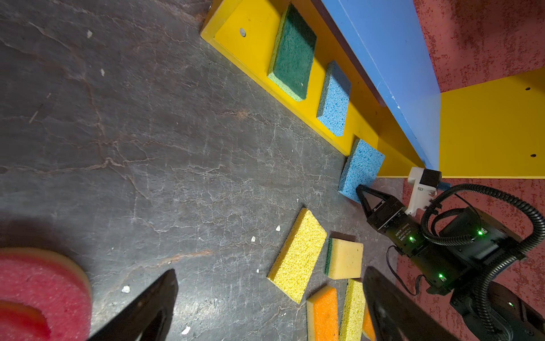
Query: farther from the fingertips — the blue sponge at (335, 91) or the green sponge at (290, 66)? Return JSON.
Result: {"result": "blue sponge"}
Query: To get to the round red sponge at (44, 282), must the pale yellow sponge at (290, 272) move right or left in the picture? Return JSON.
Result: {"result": "left"}
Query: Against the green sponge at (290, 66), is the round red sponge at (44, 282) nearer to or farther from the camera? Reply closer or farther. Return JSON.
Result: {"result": "closer"}
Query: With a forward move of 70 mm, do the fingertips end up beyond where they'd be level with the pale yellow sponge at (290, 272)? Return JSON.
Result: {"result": false}
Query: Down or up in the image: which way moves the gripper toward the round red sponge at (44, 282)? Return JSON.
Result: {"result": "down"}
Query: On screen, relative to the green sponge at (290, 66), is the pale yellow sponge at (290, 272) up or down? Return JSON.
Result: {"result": "down"}
